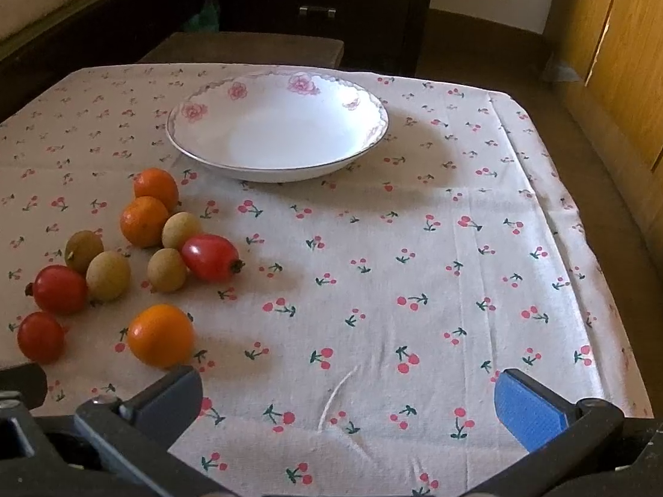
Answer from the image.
Of the orange located at (162,331) and the white plate, nearest the camera position is the orange.
The real width of the tomato located at (212,258) is roughly 3.0 centimeters.
distance from the tomato located at (212,258) to the orange located at (162,331) is roughly 6.0 centimeters
Judging by eye, the tomato located at (212,258) is 25.5 centimeters from the camera.
